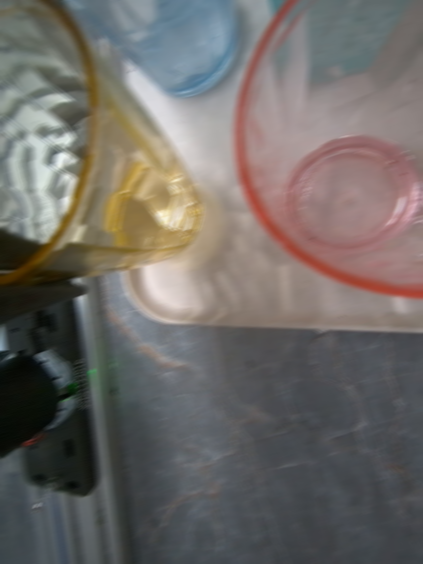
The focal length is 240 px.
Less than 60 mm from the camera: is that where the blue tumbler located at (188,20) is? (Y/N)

N.

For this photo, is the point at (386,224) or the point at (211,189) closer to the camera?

The point at (386,224).

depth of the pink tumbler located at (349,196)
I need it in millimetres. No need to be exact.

135 mm.

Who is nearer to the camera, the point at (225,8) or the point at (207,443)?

The point at (225,8).

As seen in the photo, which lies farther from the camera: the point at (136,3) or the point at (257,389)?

The point at (257,389).

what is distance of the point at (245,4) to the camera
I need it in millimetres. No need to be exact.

139 mm.

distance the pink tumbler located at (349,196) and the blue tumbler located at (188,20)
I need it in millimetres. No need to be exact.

115 mm.

